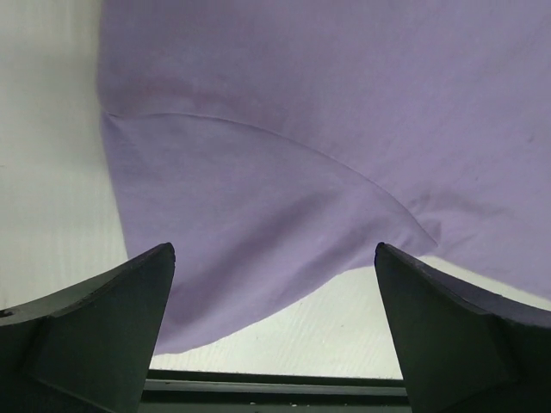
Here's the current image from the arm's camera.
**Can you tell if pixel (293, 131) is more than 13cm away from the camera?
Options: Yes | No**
Yes

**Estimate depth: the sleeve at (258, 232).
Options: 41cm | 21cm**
21cm

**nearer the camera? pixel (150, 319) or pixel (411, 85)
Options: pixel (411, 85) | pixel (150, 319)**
pixel (150, 319)

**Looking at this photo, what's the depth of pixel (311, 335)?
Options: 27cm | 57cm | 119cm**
27cm

